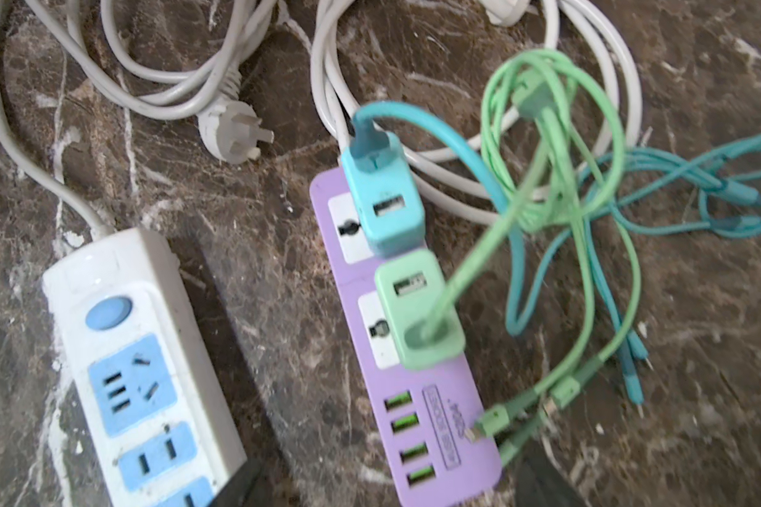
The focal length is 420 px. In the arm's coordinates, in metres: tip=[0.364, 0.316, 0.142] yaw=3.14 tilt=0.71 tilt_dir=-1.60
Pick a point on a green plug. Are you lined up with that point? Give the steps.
Green plug: pixel (409, 280)
Going straight down, the gripper lands at: (384, 415)
Error right in the picture ≈ 0.009 m
Error up in the picture ≈ 0.051 m
Picture right, in the arm's axes = (cos(yaw), sin(yaw)) = (cos(3.14), sin(3.14)) = (-1.000, 0.002)
Picture up, in the arm's axes = (-sin(yaw), cos(yaw)) = (-0.002, -1.000)
Move = error right * picture right + error up * picture up = 0.009 * (-1.000, 0.002) + 0.051 * (-0.002, -1.000) = (-0.009, -0.051) m
Goal = tip + move = (0.364, 0.316) + (-0.009, -0.051) = (0.355, 0.265) m
Length of the move = sqrt((-0.009)^2 + (-0.051)^2) = 0.052 m
Lined up (within 0.02 m)? 0.052 >= 0.02, so no
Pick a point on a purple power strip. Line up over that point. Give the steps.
Purple power strip: pixel (446, 403)
Going straight down, the gripper lands at: (384, 415)
Error right in the picture ≈ 0.029 m
Error up in the picture ≈ 0.005 m
Picture right, in the arm's axes = (cos(yaw), sin(yaw)) = (cos(3.14), sin(3.14)) = (-1.000, 0.002)
Picture up, in the arm's axes = (-sin(yaw), cos(yaw)) = (-0.002, -1.000)
Move = error right * picture right + error up * picture up = 0.029 * (-1.000, 0.002) + 0.005 * (-0.002, -1.000) = (-0.029, -0.005) m
Goal = tip + move = (0.364, 0.316) + (-0.029, -0.005) = (0.335, 0.311) m
Length of the move = sqrt((-0.029)^2 + (-0.005)^2) = 0.029 m
Lined up before moving (within 0.02 m)? 0.029 >= 0.02, so no
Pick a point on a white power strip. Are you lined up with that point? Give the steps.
White power strip: pixel (170, 452)
Going straight down, the gripper lands at: (384, 415)
Error right in the picture ≈ -0.096 m
Error up in the picture ≈ -0.014 m
Picture right, in the arm's axes = (cos(yaw), sin(yaw)) = (cos(3.14), sin(3.14)) = (-1.000, 0.002)
Picture up, in the arm's axes = (-sin(yaw), cos(yaw)) = (-0.002, -1.000)
Move = error right * picture right + error up * picture up = -0.096 * (-1.000, 0.002) + (-0.014) * (-0.002, -1.000) = (0.096, 0.014) m
Goal = tip + move = (0.364, 0.316) + (0.096, 0.014) = (0.460, 0.330) m
Length of the move = sqrt(0.096^2 + 0.014^2) = 0.097 m
Lined up (within 0.02 m)? 0.097 >= 0.02, so no
